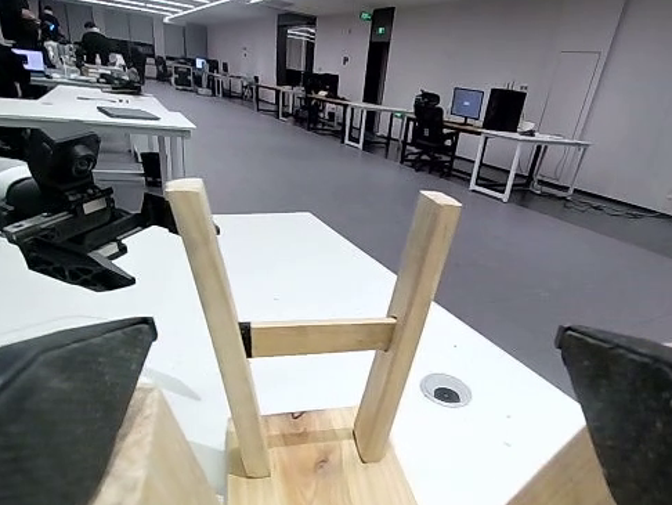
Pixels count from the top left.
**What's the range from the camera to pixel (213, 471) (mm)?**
323 mm

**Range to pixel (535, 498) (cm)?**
16.5 cm

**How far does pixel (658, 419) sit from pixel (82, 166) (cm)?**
39.0 cm

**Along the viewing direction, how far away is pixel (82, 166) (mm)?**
349 mm

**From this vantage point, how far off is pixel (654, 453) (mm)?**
58 mm

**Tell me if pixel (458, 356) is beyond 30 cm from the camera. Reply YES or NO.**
YES

